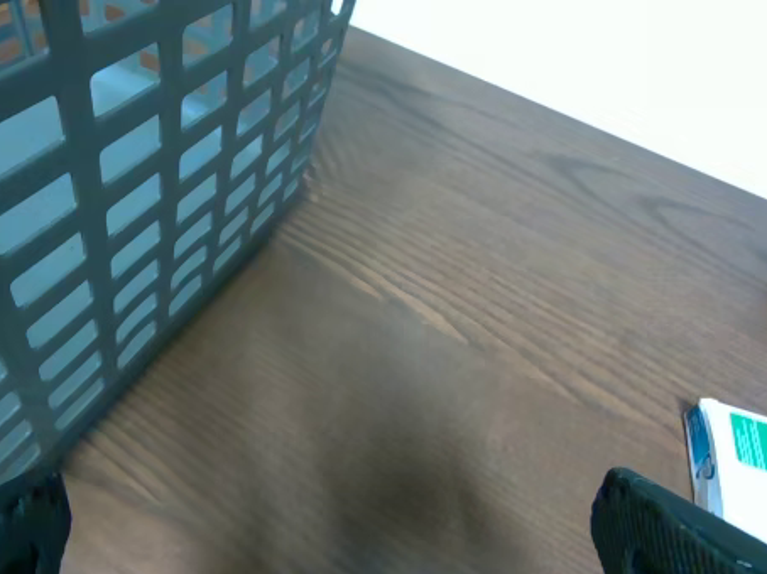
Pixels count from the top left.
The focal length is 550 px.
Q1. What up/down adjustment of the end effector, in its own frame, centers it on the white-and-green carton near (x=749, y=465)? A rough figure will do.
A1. 14 centimeters down

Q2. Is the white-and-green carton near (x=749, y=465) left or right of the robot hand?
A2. right

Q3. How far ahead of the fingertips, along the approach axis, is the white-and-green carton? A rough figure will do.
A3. 16 centimeters

